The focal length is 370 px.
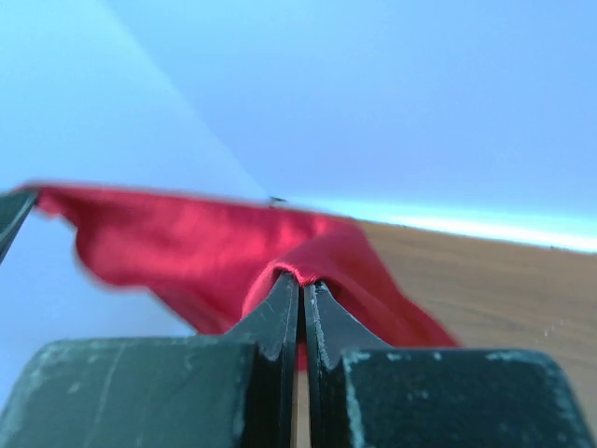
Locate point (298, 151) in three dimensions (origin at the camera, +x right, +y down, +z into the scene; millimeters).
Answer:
(-17, -164, 773)

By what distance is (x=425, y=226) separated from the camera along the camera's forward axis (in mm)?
727

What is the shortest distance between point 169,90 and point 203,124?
0.350 ft

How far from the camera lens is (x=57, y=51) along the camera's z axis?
2.007 ft

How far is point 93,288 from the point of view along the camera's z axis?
716 mm

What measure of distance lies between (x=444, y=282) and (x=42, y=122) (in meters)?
0.741

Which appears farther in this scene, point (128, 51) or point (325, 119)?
point (128, 51)

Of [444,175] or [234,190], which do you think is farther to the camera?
[234,190]

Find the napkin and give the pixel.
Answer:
(205,247)

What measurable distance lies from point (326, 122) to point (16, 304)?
624mm

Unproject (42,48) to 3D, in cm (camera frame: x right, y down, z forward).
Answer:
(-43.3, -29.8, 59.5)

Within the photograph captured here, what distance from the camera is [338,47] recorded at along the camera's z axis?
1.656 feet

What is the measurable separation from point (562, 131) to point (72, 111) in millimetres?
762

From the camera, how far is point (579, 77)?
391mm

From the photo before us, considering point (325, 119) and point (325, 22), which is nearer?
point (325, 22)

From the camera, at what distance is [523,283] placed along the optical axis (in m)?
0.578

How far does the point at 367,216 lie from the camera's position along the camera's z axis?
82.3 centimetres

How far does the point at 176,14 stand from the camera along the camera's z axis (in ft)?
1.965
